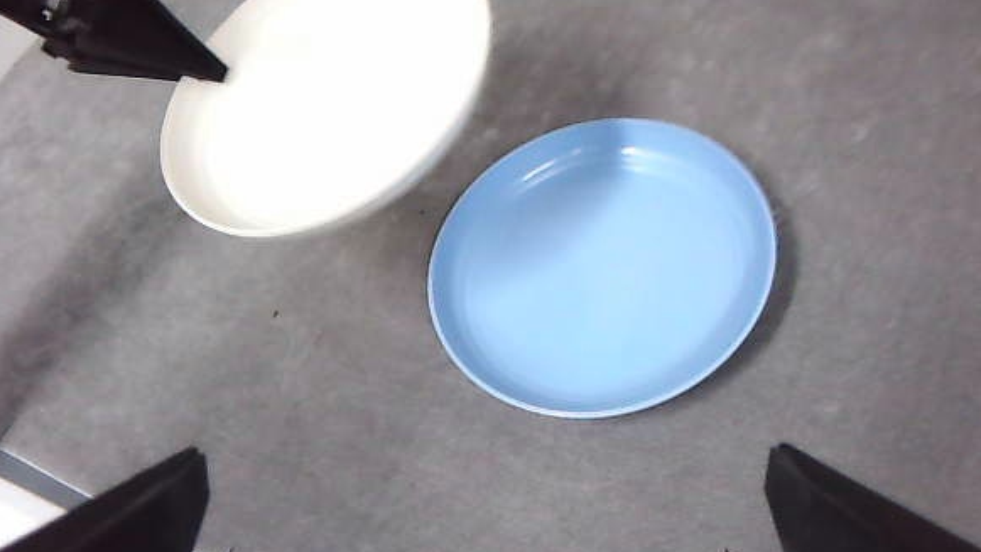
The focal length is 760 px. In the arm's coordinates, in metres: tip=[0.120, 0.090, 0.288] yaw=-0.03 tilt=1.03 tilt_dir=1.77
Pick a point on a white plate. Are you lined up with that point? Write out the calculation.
White plate: pixel (355, 54)
Going straight down, the gripper lands: below the image
Offset right in the image ≈ -0.128 m
Offset up in the image ≈ 0.311 m
Image right, in the arm's axes = (cos(yaw), sin(yaw)) = (cos(-0.03), sin(-0.03)) = (1.000, -0.030)
Image up, in the arm's axes = (-sin(yaw), cos(yaw)) = (0.030, 1.000)
Move = offset right · image right + offset up · image up = -0.128 · (1.000, -0.030) + 0.311 · (0.030, 1.000) = (-0.119, 0.315) m
Target = tip + move = (0.120, 0.090) + (-0.119, 0.315) = (0.001, 0.405) m
Length of the move = √((-0.119)² + 0.315²) = 0.337 m
Lined up (within 0.02 m)? 0.337 ≥ 0.02, so no
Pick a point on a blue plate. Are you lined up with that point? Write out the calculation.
Blue plate: pixel (601, 269)
Going straight down, the gripper lands: below the image
Offset right in the image ≈ -0.022 m
Offset up in the image ≈ 0.222 m
Image right, in the arm's axes = (cos(yaw), sin(yaw)) = (cos(-0.03), sin(-0.03)) = (1.000, -0.030)
Image up, in the arm's axes = (-sin(yaw), cos(yaw)) = (0.030, 1.000)
Move = offset right · image right + offset up · image up = -0.022 · (1.000, -0.030) + 0.222 · (0.030, 1.000) = (-0.015, 0.223) m
Target = tip + move = (0.120, 0.090) + (-0.015, 0.223) = (0.105, 0.313) m
Length of the move = √((-0.015)² + 0.223²) = 0.224 m
Lined up (within 0.02 m)? 0.224 ≥ 0.02, so no
